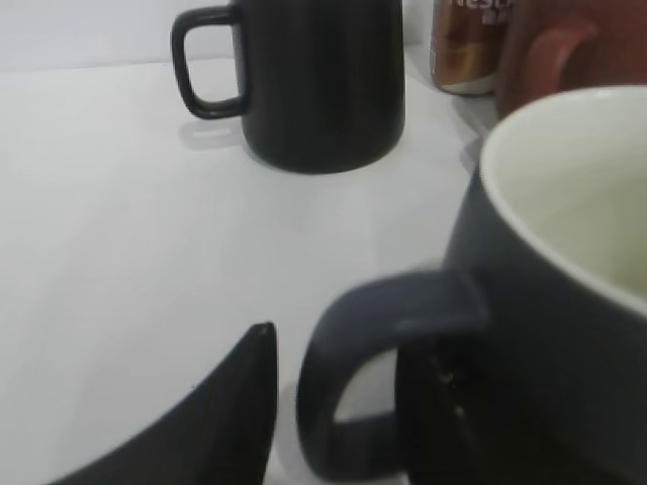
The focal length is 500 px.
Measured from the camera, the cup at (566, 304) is 7.6 cm away.
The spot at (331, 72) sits 22.1 cm from the camera.
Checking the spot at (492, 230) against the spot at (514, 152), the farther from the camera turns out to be the spot at (514, 152).
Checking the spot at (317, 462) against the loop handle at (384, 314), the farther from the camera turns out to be the spot at (317, 462).
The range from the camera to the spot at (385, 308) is 9.3 cm.
